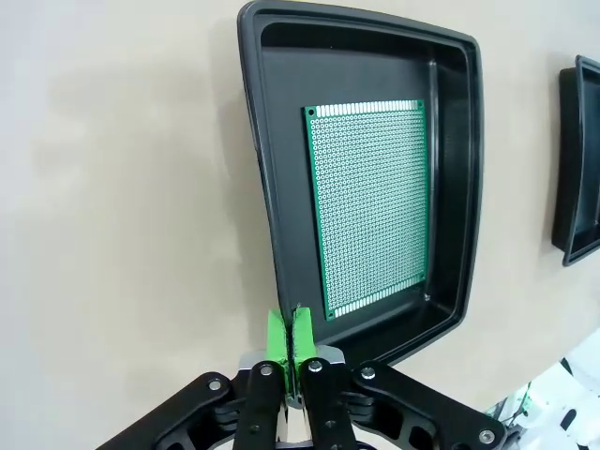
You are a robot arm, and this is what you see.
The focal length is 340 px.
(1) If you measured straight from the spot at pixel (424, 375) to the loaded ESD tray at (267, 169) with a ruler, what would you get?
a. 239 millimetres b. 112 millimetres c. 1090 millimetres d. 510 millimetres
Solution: a.
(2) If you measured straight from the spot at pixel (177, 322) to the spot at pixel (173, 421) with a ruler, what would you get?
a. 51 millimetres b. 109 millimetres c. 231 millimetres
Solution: b.
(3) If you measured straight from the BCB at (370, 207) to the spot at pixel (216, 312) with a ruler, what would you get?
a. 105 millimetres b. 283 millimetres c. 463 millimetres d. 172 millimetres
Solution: a.
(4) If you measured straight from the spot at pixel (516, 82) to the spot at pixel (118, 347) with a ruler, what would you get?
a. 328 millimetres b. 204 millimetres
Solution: a.
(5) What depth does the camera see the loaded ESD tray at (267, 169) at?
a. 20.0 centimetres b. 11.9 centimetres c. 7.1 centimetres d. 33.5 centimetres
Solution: b.
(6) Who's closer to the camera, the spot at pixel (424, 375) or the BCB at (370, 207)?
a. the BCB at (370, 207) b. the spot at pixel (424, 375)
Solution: a.
